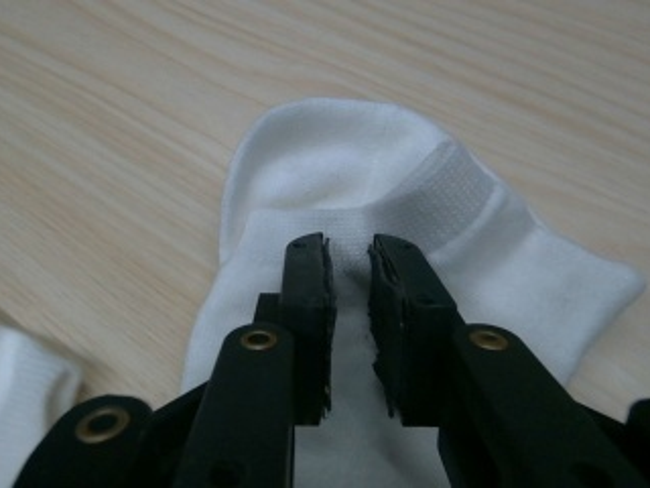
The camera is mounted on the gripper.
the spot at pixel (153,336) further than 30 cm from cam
no
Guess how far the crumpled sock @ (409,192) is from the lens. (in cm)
10.0
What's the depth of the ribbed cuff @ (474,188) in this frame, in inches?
3.9
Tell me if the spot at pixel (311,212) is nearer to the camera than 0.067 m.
no
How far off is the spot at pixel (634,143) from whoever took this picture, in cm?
13.5
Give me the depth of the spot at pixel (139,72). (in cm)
15.2
